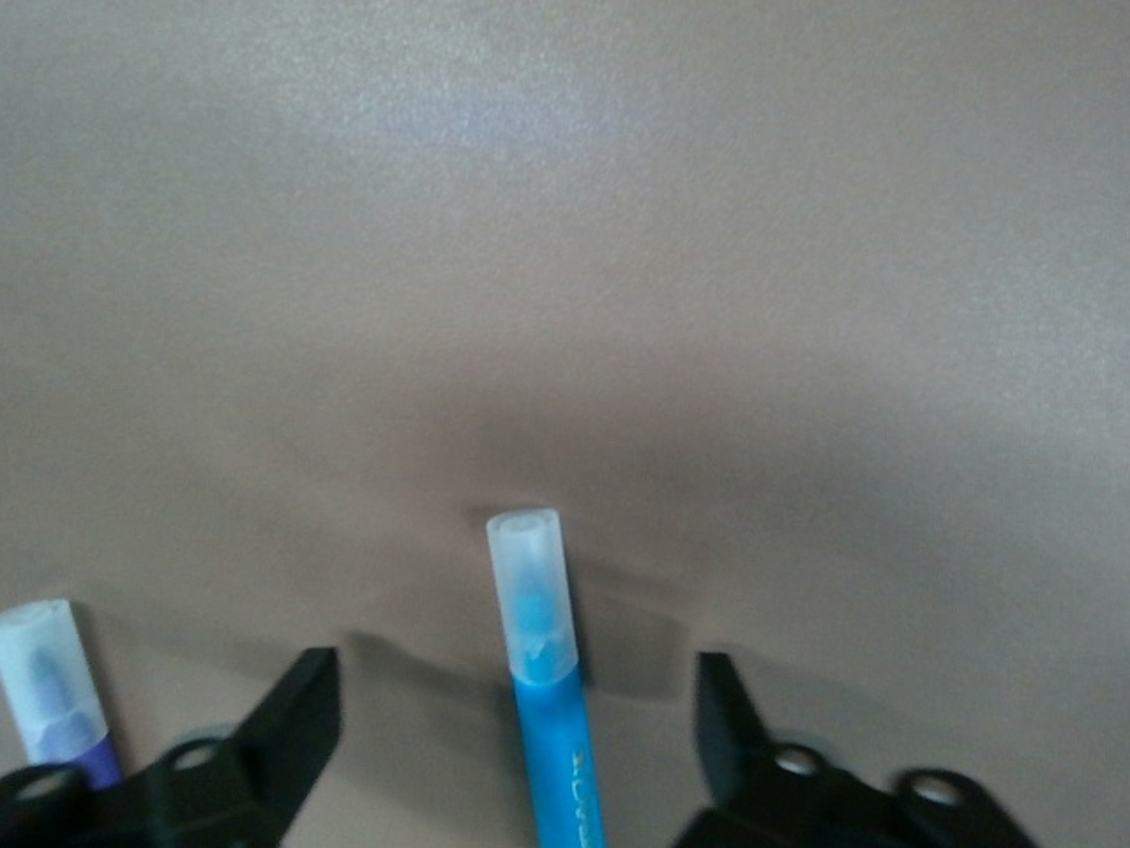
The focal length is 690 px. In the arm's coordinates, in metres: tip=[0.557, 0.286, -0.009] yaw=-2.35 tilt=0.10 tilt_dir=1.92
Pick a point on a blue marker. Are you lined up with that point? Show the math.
Blue marker: at (544, 698)
Going straight down, the gripper lands at: (524, 675)
Offset right in the image ≈ 0.006 m
Offset up in the image ≈ 0.003 m
Image right, in the arm's axes = (cos(yaw), sin(yaw)) = (cos(-2.35), sin(-2.35)) = (-0.703, -0.711)
Image up, in the arm's axes = (-sin(yaw), cos(yaw)) = (0.711, -0.703)
Move = offset right · image right + offset up · image up = 0.006 · (-0.703, -0.711) + 0.003 · (0.711, -0.703) = (-0.002, -0.006) m
Target = tip + move = (0.557, 0.286) + (-0.002, -0.006) = (0.555, 0.280) m
Distance to move = √((-0.002)² + (-0.006)²) = 0.006 m
Lined up (within 0.02 m)? 0.006 < 0.02, so yes
